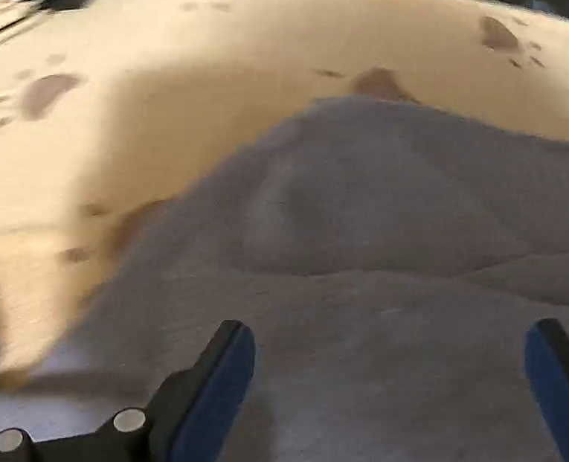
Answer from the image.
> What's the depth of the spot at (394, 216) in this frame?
7.7 in
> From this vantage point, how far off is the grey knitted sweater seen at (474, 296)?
6.5 in
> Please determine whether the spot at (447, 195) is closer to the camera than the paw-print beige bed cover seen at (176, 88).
yes
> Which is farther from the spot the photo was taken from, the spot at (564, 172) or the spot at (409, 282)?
the spot at (564, 172)
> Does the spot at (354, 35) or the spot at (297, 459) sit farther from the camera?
the spot at (354, 35)
